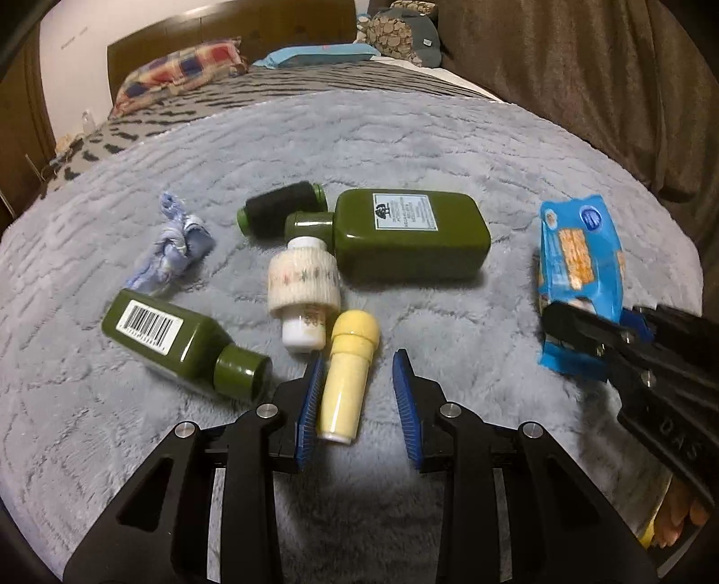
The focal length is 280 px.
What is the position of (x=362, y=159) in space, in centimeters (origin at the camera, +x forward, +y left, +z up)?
(23.6, -0.3, 12.0)

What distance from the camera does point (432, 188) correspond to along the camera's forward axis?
0.208 m

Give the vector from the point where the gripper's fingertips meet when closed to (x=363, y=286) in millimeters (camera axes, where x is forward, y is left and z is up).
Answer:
(14, -2, 36)

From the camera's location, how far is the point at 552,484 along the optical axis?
0.143 feet

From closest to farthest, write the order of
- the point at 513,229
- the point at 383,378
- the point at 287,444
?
the point at 287,444, the point at 383,378, the point at 513,229

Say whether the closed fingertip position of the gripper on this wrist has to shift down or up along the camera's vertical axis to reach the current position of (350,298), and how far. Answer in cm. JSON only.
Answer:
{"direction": "up", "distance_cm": 3.0}

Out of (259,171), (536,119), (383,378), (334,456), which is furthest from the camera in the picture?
(536,119)

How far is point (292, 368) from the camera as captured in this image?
11.7 cm

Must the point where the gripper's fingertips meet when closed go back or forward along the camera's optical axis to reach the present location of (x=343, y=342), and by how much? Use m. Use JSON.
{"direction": "back", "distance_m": 0.020}

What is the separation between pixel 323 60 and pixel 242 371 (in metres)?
1.387

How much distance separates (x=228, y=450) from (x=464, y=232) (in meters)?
0.134

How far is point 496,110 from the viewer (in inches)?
19.26

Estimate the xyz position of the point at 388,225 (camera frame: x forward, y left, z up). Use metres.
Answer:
(0.131, -0.013, 0.031)

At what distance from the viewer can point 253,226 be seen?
151mm

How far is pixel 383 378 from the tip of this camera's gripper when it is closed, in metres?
0.020

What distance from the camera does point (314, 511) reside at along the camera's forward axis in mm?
79

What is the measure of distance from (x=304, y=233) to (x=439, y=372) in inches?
3.61

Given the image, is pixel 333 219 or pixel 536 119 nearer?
pixel 333 219

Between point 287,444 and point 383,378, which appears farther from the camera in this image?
point 383,378

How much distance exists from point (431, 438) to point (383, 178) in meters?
0.196

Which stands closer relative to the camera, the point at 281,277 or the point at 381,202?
the point at 281,277

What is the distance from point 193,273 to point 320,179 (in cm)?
12.4

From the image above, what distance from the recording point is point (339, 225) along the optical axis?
0.132 metres

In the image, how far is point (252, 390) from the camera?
0.091 m

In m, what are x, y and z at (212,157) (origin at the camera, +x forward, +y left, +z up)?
(0.256, 0.167, 0.150)

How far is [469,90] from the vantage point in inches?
28.08

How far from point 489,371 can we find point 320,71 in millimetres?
1089
